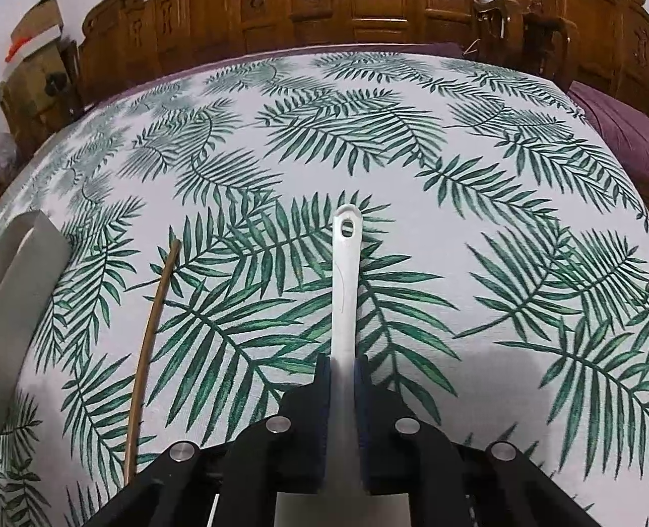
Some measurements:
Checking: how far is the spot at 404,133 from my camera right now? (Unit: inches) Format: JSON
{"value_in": 10.0}
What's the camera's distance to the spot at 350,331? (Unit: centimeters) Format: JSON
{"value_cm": 13.8}
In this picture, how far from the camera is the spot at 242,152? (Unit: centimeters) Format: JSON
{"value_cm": 27.0}
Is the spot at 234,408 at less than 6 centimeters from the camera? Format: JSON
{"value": false}
